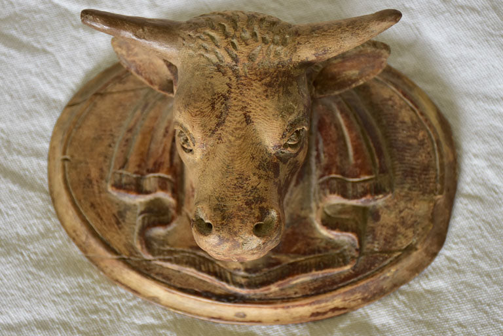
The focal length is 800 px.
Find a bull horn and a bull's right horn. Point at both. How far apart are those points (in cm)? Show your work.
Bull horn: at (340, 35), depth ≈ 44.1 cm
Bull's right horn: at (138, 31), depth ≈ 44.5 cm
Offset across the image ≈ 11.2 cm
Depth offset = 44.5 - 44.1 = 0.4 cm
Total distance = sqrt(offset across the image^2 + depth offset^2) = sqrt(11.2^2 + 0.4^2) = 11.2 cm
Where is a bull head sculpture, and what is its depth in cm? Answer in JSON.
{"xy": [242, 107], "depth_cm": 43.6}
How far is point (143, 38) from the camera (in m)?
0.447
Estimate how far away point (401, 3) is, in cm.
57.8
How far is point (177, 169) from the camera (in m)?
0.531
